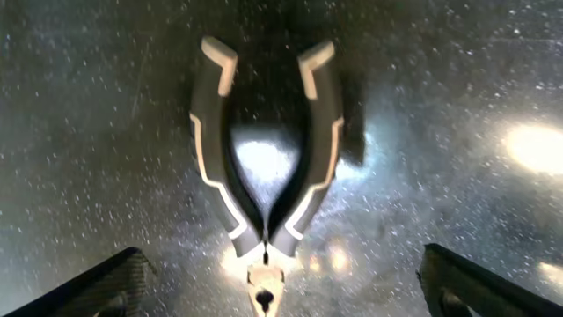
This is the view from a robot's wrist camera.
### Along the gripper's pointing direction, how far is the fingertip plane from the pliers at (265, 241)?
Looks like 0.033 meters.

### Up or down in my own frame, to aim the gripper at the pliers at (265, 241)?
Shift down.

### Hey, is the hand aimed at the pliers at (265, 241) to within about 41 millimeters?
Yes

